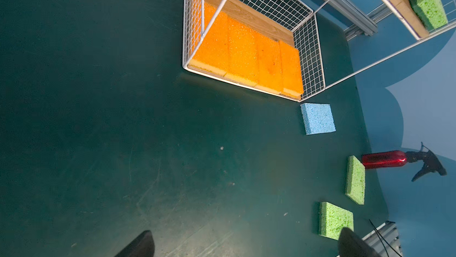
If I draw an arrow from the green sponge at (336,218) to the gripper, does it point left or right? left
If a loop walks image rows from top to bottom, which of the green sponge at (336,218) or the orange sponge at (292,78) does it hit first? the orange sponge
